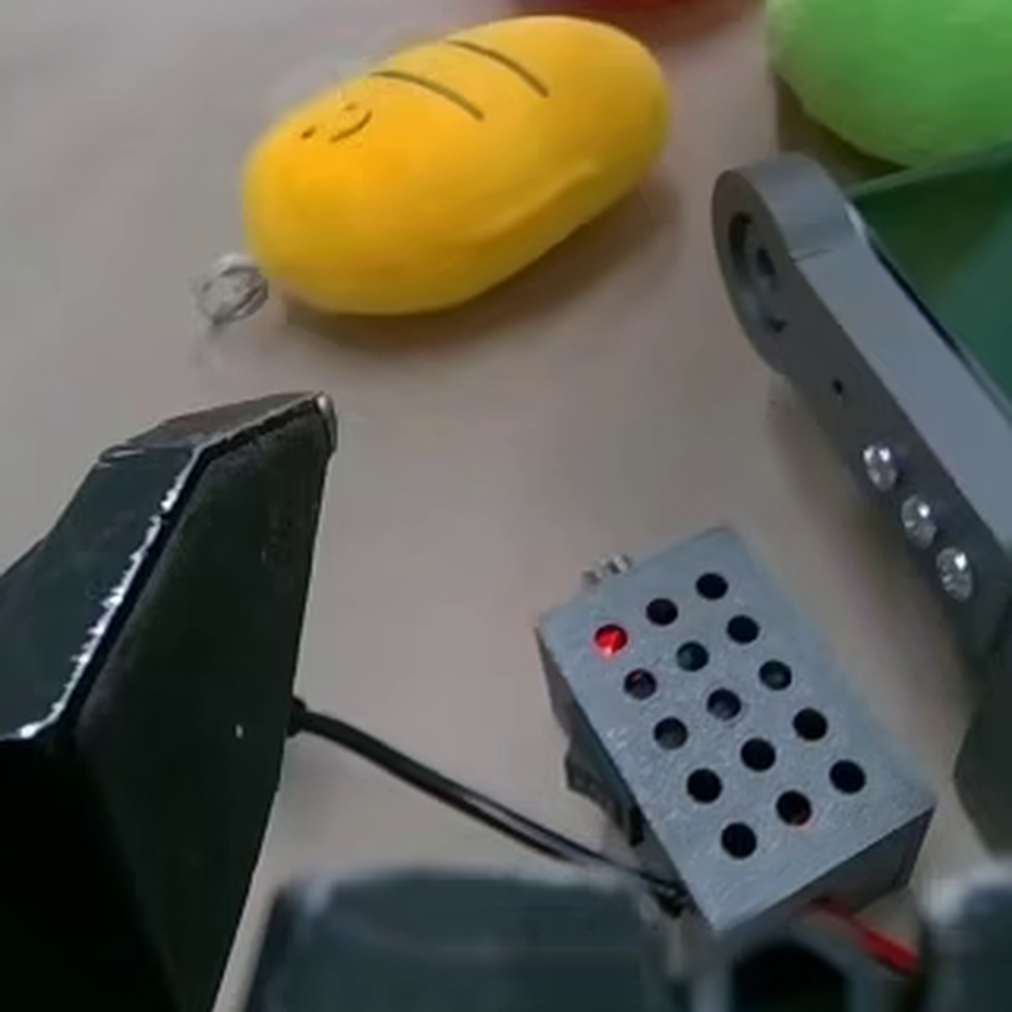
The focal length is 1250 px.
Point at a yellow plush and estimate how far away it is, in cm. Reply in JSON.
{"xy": [458, 162], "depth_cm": 26.7}
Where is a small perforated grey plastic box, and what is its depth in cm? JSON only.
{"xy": [739, 729], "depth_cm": 19.6}
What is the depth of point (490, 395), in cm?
27.8
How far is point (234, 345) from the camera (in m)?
0.290
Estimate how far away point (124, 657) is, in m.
0.062
